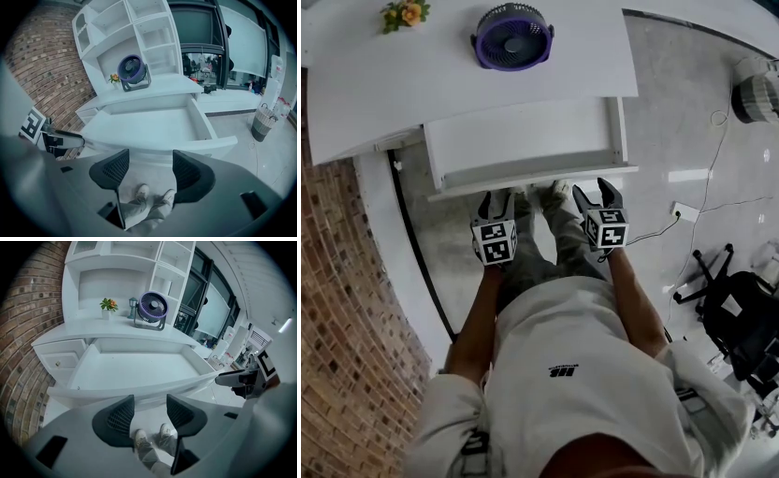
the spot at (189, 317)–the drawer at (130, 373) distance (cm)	176.9
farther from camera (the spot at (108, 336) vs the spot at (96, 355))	spot at (96, 355)
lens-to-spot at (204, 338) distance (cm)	196.9
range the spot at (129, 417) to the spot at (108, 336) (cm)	25.5
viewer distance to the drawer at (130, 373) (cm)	27.7
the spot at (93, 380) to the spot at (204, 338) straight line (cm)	280.1
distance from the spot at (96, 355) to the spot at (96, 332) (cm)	11.3
